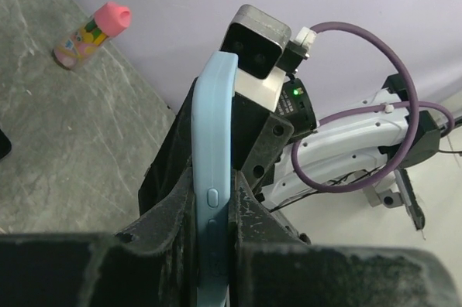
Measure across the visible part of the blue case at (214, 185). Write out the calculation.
Physical span ≈ 1.1 cm
Edges: (193, 184), (230, 186)
Span in pixels = √((230 − 193)² + (186 − 184)²) = 37 px
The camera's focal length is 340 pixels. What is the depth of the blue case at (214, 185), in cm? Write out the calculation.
Distance = focal length × physical span ÷ span in pixels = 340 × 1.1 ÷ 37 = 10.1 cm
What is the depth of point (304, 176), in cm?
43.9
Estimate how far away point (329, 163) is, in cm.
47.4
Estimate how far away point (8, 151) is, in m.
0.359
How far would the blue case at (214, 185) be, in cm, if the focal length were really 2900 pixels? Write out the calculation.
Distance = focal length × physical span ÷ span in pixels = 2900 × 1.1 ÷ 37 = 86.2 cm
